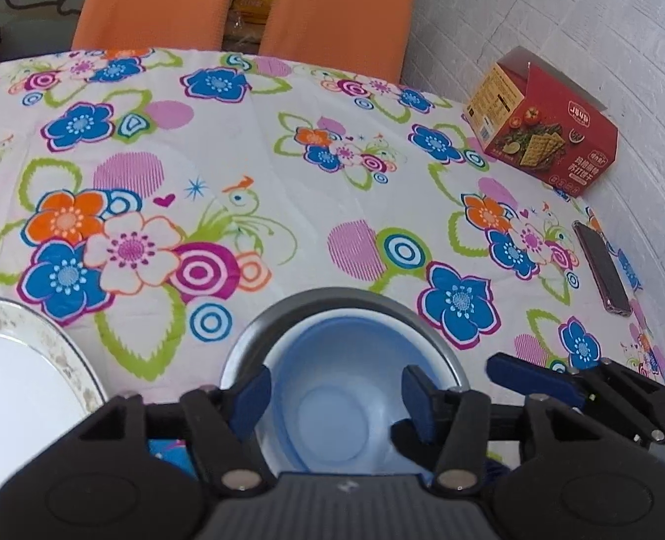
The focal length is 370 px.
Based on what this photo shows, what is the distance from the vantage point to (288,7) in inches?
27.75

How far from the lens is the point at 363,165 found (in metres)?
0.37

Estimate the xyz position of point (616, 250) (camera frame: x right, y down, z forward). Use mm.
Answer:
(480, -37, 488)

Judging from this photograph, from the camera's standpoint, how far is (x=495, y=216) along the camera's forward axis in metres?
0.40

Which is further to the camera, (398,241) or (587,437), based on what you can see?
(398,241)

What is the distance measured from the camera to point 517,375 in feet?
0.55

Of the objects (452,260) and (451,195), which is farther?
(451,195)

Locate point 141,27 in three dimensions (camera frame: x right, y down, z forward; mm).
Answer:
(-442, -554, 619)

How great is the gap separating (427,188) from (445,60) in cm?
75.7

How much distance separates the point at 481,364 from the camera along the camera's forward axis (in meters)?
0.28

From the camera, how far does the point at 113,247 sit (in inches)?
8.89

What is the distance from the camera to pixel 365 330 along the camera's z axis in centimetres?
20.8

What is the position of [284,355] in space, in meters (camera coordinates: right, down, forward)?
(-0.025, 0.043, 0.181)

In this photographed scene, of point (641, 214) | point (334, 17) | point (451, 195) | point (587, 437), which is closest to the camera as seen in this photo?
point (587, 437)

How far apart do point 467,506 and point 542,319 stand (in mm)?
342

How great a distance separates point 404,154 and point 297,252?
0.21 m

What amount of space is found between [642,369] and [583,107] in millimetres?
399

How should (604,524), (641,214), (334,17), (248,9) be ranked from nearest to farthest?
(604,524) → (641,214) → (334,17) → (248,9)

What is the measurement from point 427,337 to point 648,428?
140 mm

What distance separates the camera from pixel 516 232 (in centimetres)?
40.0

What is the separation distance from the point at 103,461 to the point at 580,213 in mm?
668

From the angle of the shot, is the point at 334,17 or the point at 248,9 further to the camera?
the point at 248,9

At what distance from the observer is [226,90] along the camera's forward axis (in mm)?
371
